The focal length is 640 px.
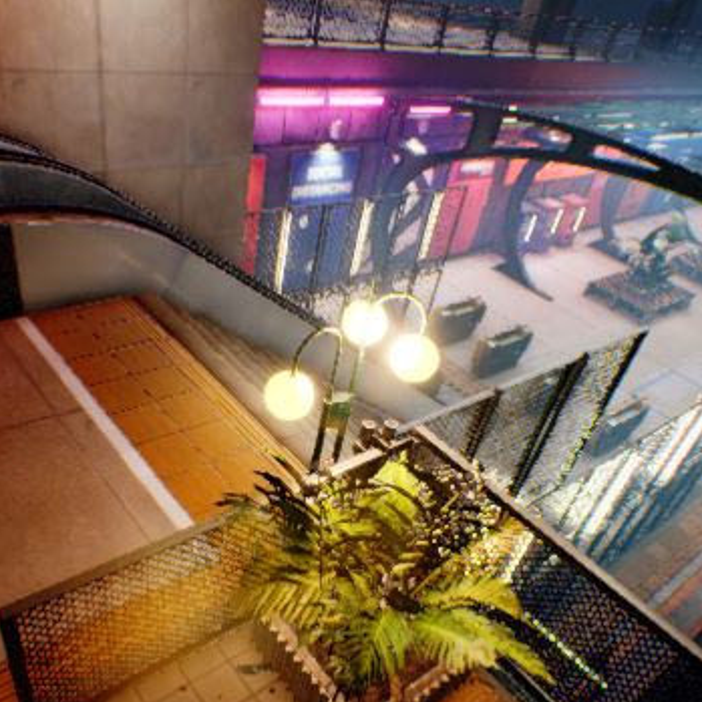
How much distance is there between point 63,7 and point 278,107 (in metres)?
8.81

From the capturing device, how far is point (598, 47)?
44.4m

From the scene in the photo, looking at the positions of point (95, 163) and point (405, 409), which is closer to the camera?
point (95, 163)

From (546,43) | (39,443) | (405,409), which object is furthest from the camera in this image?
(546,43)

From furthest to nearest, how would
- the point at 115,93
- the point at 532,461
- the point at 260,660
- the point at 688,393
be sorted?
the point at 688,393 → the point at 115,93 → the point at 532,461 → the point at 260,660

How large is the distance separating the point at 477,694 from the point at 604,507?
22.3ft

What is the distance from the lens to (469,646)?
3242 mm

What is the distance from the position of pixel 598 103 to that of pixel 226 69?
1535cm

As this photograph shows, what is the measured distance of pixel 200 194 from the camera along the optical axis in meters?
12.9

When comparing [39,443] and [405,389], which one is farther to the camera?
[405,389]

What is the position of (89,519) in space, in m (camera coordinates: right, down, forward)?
(-2.02, 1.31, 4.71)

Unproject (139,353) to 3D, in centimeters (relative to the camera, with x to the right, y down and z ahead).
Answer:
(-223, 5, 672)

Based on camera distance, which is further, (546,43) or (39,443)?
(546,43)

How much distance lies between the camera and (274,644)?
3.79m

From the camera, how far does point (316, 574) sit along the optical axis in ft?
10.8

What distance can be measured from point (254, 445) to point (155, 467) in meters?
0.92

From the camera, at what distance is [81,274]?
7117 mm

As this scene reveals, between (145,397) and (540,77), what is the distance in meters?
23.4

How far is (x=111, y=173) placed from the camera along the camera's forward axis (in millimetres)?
11513

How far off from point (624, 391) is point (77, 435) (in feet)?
62.4

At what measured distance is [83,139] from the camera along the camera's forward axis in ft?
35.9

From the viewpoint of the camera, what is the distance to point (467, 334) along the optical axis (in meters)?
21.8

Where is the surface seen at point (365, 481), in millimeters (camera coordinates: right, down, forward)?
(87, 891, 4232)
